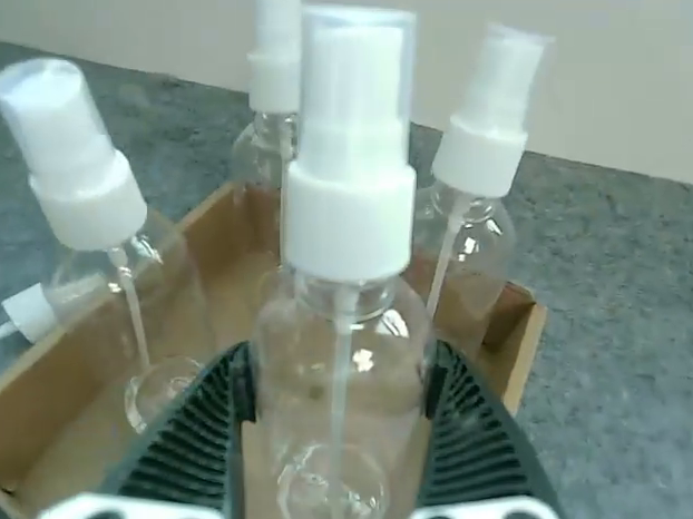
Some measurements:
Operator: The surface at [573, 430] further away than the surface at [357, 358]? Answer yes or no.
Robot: yes
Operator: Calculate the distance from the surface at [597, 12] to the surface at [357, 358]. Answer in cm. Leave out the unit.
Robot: 26.7
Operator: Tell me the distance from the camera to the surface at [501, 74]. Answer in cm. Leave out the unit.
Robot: 12.4
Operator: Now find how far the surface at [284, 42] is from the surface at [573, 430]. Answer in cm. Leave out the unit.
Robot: 18.4
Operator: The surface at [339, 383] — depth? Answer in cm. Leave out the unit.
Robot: 9.9
